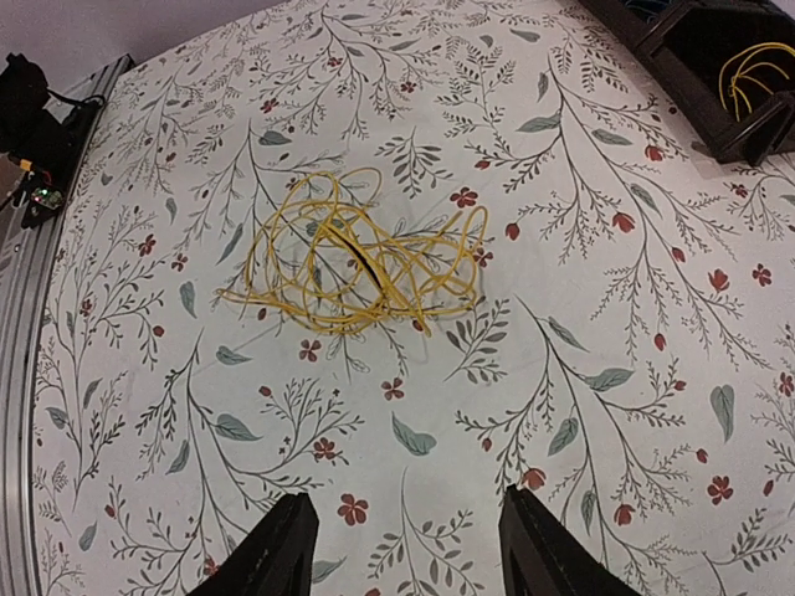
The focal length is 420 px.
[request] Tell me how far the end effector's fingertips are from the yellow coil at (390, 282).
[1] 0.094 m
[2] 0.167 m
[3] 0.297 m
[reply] 2
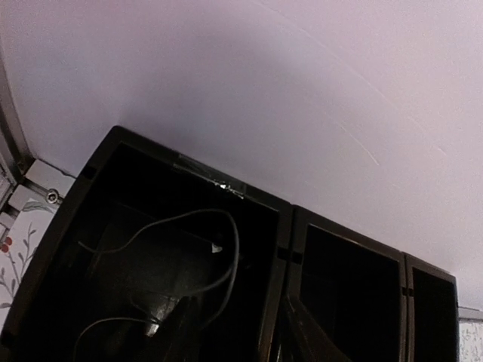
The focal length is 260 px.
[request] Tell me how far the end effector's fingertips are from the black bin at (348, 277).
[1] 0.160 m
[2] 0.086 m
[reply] 1
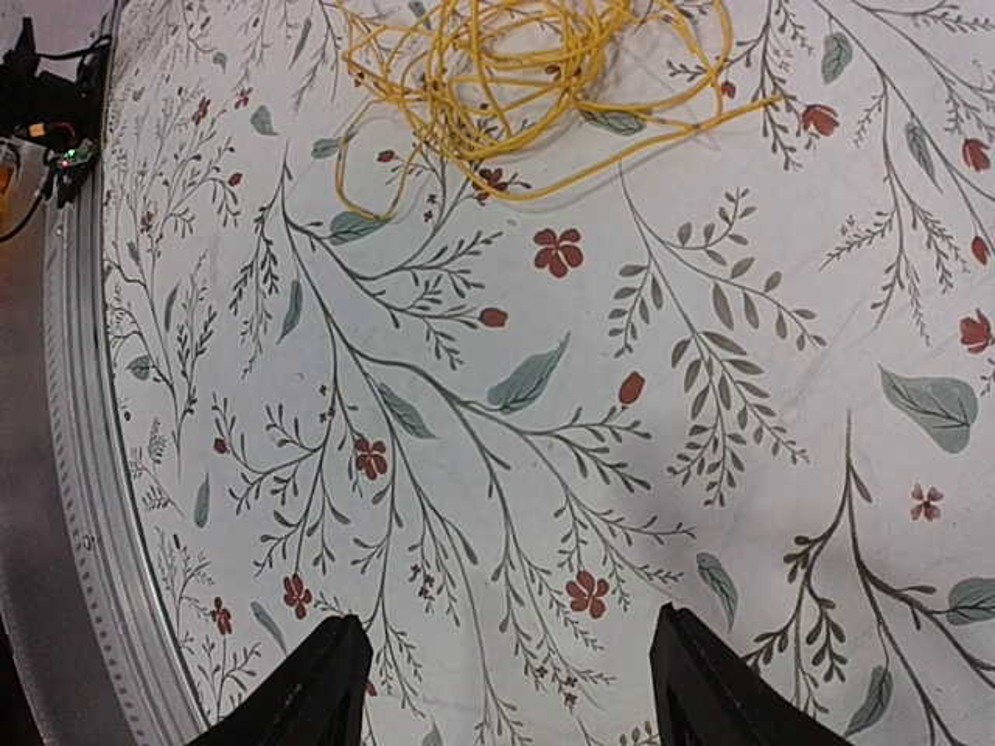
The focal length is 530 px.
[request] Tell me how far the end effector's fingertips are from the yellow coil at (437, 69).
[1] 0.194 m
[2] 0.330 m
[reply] 1
